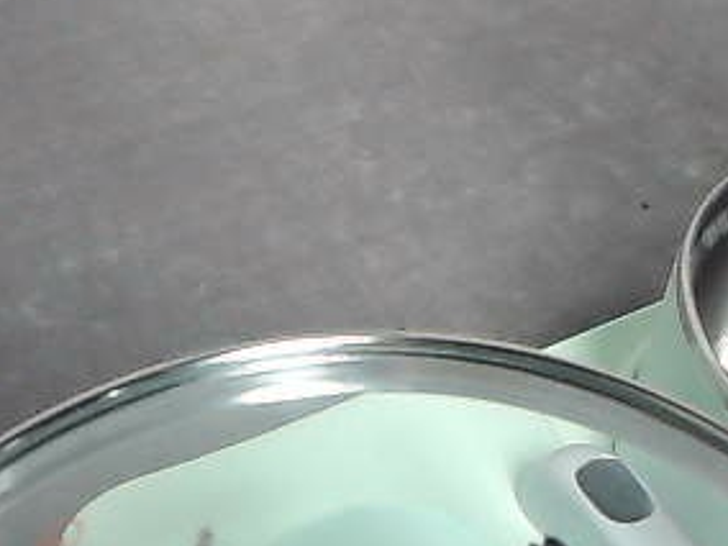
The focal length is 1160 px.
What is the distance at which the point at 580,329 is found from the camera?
51.3 cm

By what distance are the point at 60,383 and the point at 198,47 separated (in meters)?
0.228

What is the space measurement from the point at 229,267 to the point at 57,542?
1.176 ft

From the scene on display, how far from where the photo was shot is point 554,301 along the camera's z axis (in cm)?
52.3

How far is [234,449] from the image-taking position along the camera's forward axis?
18.1 centimetres

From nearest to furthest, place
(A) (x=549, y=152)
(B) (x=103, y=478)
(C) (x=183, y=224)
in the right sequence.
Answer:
(B) (x=103, y=478), (C) (x=183, y=224), (A) (x=549, y=152)

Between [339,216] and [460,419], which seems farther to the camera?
[339,216]

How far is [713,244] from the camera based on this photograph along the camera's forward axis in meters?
0.366

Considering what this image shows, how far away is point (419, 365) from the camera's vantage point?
0.193 metres

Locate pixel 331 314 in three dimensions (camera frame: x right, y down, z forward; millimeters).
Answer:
(-14, 18, 510)

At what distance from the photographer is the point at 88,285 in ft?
1.682

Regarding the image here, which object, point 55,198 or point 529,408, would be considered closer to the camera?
point 529,408

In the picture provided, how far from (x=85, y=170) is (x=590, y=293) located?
0.246 m

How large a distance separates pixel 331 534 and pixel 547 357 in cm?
8.9

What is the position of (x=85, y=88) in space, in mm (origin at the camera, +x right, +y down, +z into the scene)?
(-142, -94, 601)

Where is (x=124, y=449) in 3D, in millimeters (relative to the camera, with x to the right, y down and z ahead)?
(-37, 27, 178)

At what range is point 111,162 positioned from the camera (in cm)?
56.5

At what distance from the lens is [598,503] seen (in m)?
0.181

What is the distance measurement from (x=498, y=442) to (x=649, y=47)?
50.8 centimetres

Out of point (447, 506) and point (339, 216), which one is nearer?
point (447, 506)

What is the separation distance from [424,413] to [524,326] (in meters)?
0.330

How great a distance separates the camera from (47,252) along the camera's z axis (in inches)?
20.64

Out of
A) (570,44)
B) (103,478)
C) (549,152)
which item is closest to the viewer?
(103,478)
